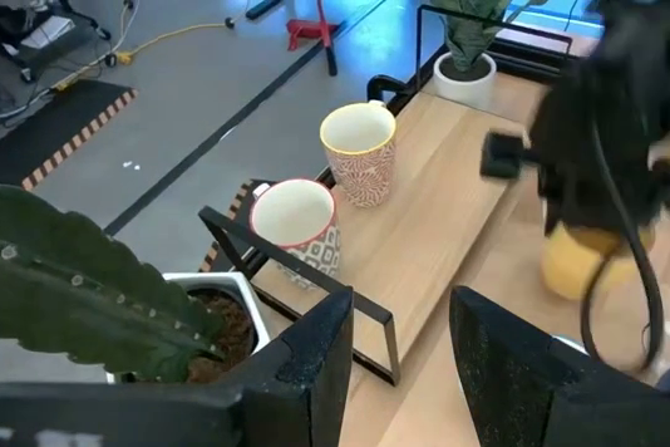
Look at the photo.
left or right from the gripper to the cactus at pixel column 59, row 290: left
TCP lateral offset to the grey-patterned mug at pixel column 292, row 212: 3 inches to the left
required lateral move for the red-patterned mug at pixel column 356, row 129: left
fingertip approach distance the grey-patterned mug at pixel column 292, row 212: 12 inches
gripper advance to level with the cactus at pixel column 59, row 290: 3 inches
